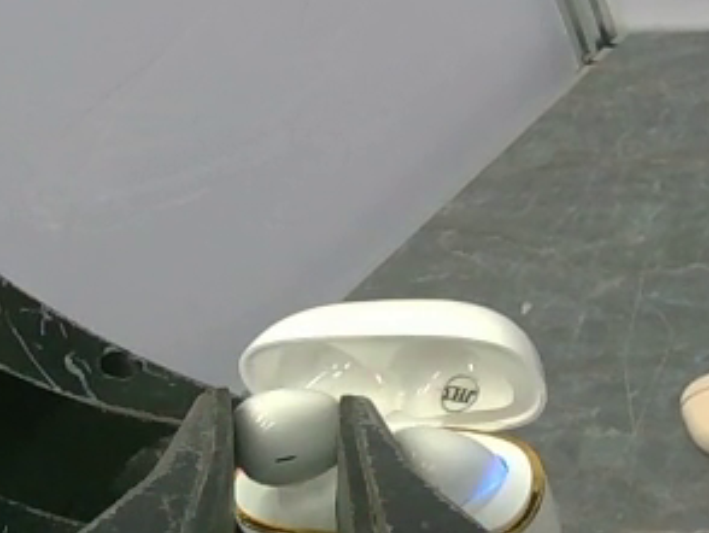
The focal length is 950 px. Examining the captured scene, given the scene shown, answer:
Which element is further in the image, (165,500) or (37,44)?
(37,44)

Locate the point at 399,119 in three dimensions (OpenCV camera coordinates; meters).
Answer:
(0.037, -0.124, 0.803)

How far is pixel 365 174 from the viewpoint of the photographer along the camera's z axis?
2.602 ft

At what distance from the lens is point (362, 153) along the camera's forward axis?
787mm

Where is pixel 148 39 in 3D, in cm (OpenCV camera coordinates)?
(-14.5, -15.9, 65.9)

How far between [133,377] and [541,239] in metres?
0.497

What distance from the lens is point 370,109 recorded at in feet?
2.572

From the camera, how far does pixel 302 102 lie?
29.28 inches

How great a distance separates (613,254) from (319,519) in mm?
489

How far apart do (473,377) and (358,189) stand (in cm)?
64.3

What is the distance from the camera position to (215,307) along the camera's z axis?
731 mm

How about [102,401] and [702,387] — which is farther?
[702,387]

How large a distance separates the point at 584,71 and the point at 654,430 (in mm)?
427

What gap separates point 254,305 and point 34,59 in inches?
9.98

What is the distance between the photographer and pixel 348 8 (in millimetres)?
752

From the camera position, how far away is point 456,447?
0.493 ft

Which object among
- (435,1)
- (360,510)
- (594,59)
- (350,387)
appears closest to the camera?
(360,510)

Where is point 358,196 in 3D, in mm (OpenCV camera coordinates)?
(2, -58, 794)

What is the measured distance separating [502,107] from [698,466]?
1.583ft

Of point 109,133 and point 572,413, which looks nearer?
point 572,413

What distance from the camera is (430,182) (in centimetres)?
83.8

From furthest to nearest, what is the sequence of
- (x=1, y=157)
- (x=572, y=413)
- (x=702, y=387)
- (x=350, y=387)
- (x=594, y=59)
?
(x=594, y=59) > (x=1, y=157) > (x=572, y=413) > (x=702, y=387) > (x=350, y=387)

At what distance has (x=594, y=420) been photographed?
504 mm
